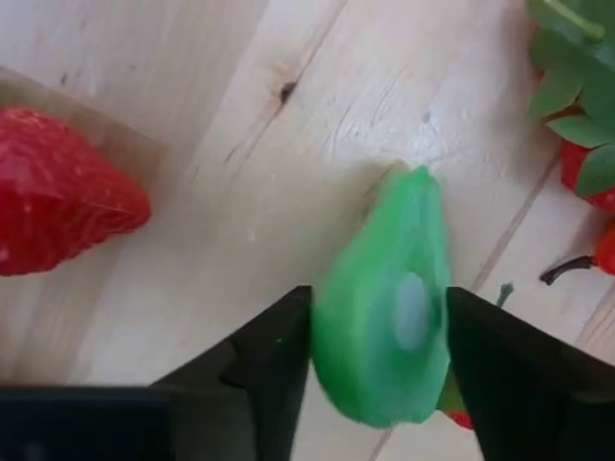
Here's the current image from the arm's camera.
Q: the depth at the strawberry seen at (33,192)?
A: 7.5 cm
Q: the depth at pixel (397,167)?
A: 10.9 cm
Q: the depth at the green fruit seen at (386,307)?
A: 8.8 cm
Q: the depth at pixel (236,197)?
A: 10.6 cm
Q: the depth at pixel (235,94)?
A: 10.0 cm
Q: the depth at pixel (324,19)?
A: 9.8 cm
